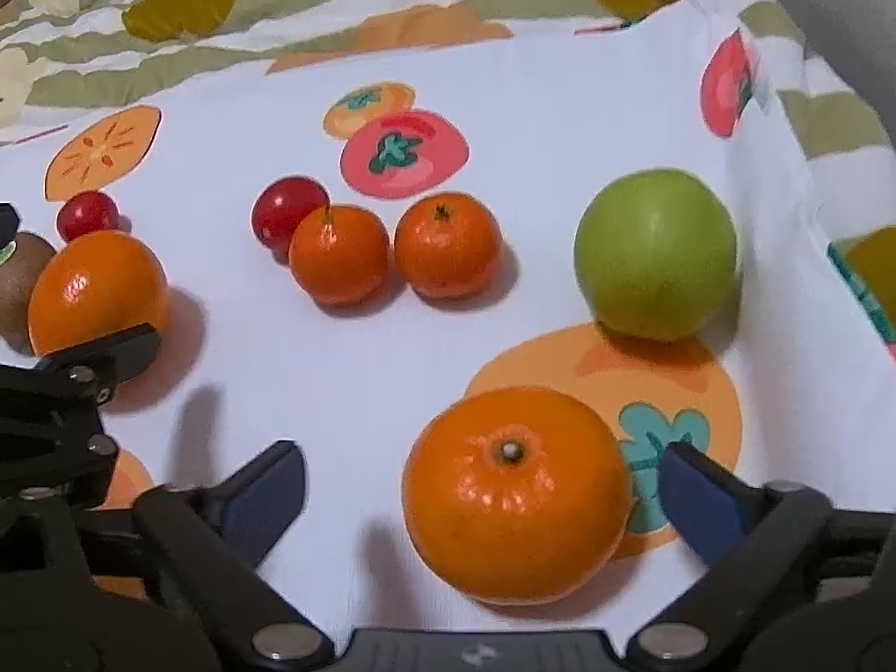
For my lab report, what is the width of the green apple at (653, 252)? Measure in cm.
Approx. 5.1 cm.
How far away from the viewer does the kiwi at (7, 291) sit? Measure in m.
Approx. 0.228 m.
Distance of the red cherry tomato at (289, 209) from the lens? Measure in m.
Approx. 0.243 m.
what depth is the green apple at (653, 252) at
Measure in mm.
Approx. 185 mm.
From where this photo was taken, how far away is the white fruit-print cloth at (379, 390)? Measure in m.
Approx. 0.216 m.
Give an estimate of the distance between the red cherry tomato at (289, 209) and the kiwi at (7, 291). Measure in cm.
Approx. 13.3 cm.
